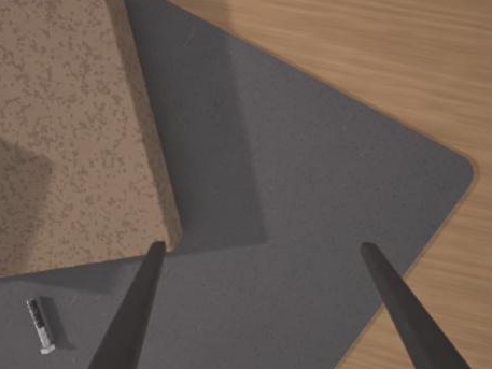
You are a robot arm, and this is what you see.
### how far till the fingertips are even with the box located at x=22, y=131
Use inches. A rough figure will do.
~3 in

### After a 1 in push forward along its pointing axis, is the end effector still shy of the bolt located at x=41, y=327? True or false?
true

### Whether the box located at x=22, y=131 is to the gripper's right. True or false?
false

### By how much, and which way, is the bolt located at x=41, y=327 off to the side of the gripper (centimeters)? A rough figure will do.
left: 13 cm

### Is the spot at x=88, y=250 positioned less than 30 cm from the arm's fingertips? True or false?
true

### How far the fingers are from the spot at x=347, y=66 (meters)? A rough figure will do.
~0.11 m

